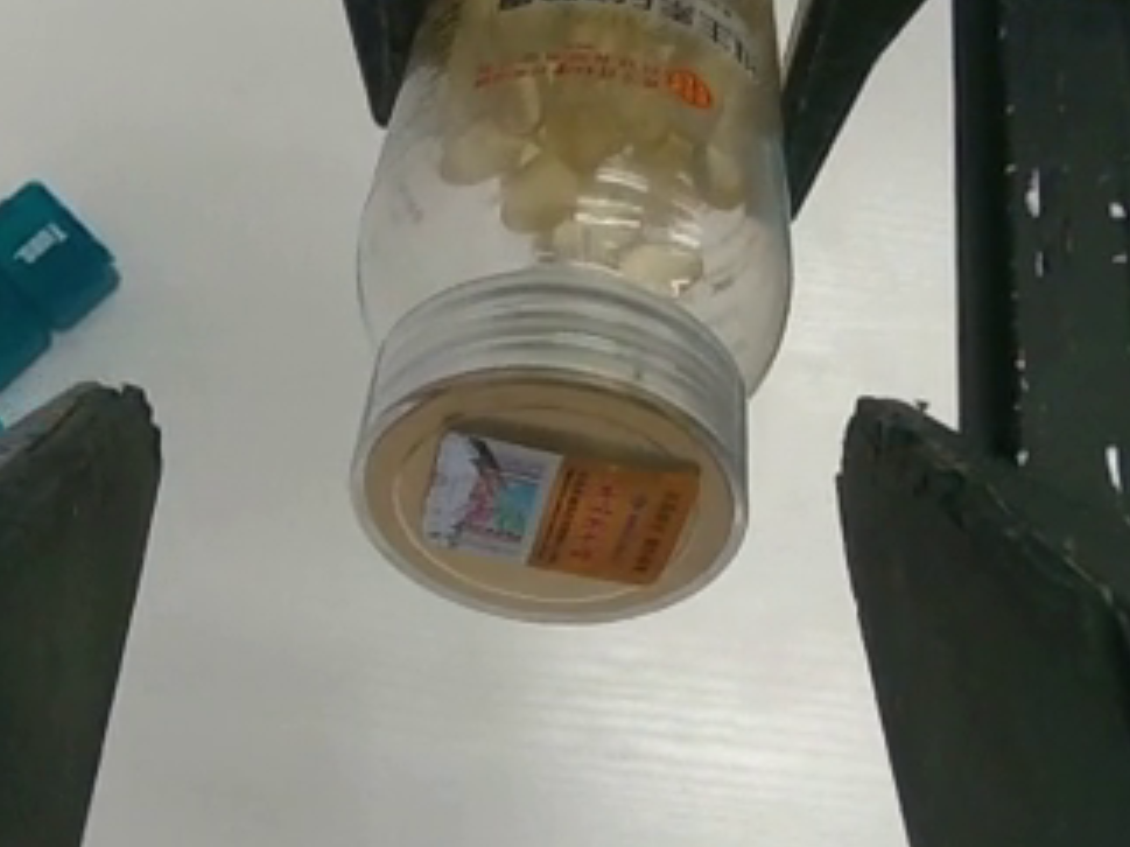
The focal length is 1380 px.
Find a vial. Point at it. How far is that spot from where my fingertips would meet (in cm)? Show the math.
Where the fingertips would meet: at (493, 424), depth ≈ 14.9 cm
Vial: at (578, 215), depth ≈ 14.2 cm
Ahead = object depth - fingertip depth = 14.2 - 14.9 = -0.7 cm
Right of the fingertips ≈ 0.9 cm
Down from the fingertips ≈ -2.2 cm
Straight-line distance = √(ahead² + right² + down²) = √((-0.7)² + 0.9² + (-2.2)²) = 2.5 cm
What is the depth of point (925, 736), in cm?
11.9
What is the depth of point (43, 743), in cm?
11.3
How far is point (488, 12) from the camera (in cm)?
16.8
